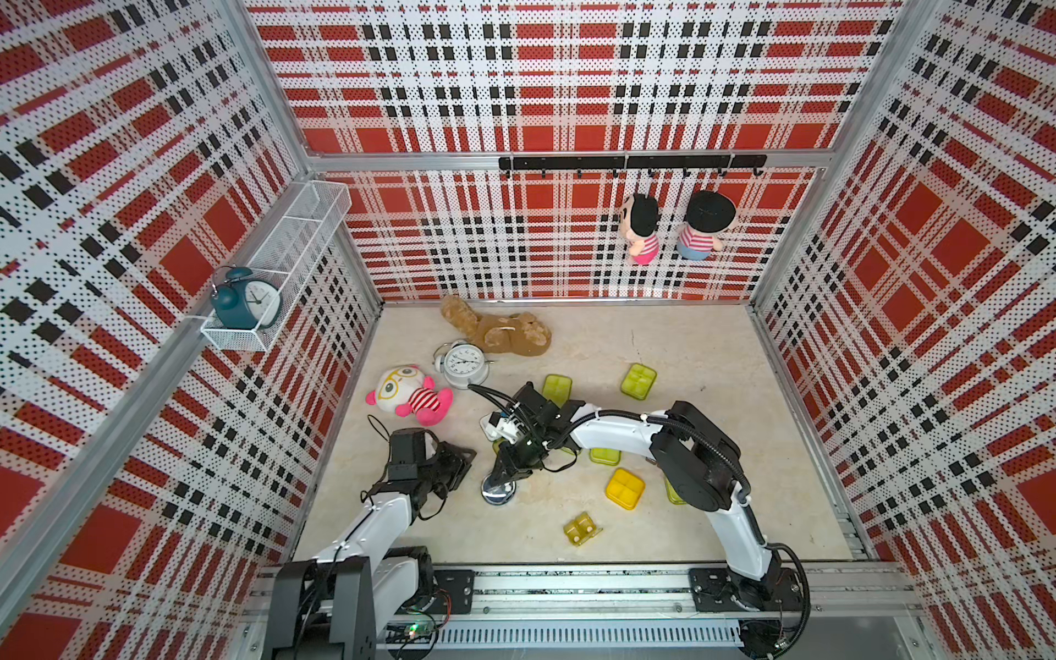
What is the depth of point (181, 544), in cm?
61.8
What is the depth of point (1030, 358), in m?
0.563
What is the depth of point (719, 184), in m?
0.987
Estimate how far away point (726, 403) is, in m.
1.020
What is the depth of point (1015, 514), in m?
0.585
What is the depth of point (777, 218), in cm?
105.8
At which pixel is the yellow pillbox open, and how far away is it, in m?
(625, 489), 0.865 m
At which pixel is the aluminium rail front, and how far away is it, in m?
(894, 589), 0.762 m
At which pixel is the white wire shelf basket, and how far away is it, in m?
(260, 303), 0.663 m
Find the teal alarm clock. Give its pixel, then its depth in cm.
(238, 301), 62.2 cm
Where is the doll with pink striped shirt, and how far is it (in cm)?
(639, 222), 97.3 cm
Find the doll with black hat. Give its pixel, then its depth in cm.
(709, 213), 94.6 cm
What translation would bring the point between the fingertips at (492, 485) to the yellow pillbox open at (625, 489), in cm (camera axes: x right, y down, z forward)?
28.1, 1.8, 2.5
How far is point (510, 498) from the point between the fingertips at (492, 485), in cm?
4.9
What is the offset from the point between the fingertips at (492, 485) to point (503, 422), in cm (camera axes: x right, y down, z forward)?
2.2, -13.1, 0.6
